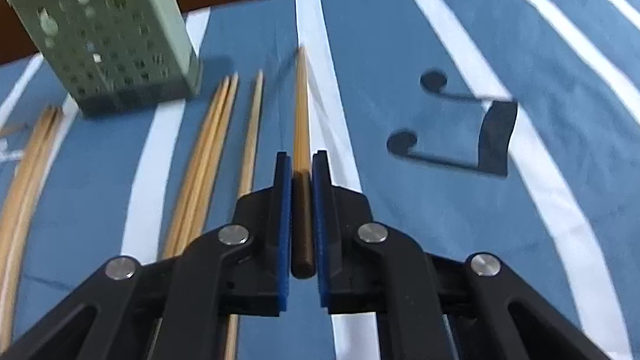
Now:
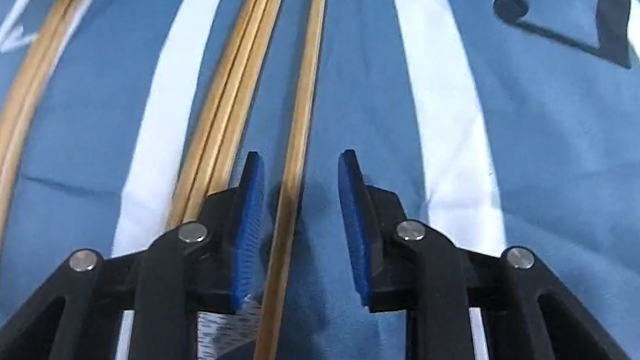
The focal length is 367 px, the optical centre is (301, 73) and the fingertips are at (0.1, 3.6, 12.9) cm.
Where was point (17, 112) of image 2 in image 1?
[14, 222]
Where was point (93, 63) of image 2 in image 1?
[75, 187]
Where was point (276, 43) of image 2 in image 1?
[219, 183]
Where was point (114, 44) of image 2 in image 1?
[91, 173]
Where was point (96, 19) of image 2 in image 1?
[73, 147]
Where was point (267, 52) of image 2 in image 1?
[213, 191]
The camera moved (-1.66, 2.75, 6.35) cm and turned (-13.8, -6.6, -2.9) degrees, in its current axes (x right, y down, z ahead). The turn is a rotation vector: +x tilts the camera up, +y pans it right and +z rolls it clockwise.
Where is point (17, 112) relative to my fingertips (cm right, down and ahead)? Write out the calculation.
Match in image 1: (14, 222)
Lens distortion: too large to triangulate
Depth: about 20.2 cm
Right of the camera: about -20.2 cm
Down from the camera: about 2.7 cm
From the fingertips = (right, down, depth) - fingertips = (-20.2, 2.7, 20.2) - (0.1, 3.6, 12.9) = (-20.3, -0.9, 7.3) cm
Would closing now pinch that exact spot? no
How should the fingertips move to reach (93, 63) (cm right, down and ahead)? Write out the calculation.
Match in image 1: (75, 187)
Lens distortion: too large to triangulate
Depth: about 21.4 cm
Right of the camera: about -13.8 cm
Down from the camera: about -0.7 cm
From the fingertips = (right, down, depth) - fingertips = (-13.8, -0.7, 21.4) - (0.1, 3.6, 12.9) = (-13.9, -4.3, 8.5) cm
Would closing now pinch that exact spot? no
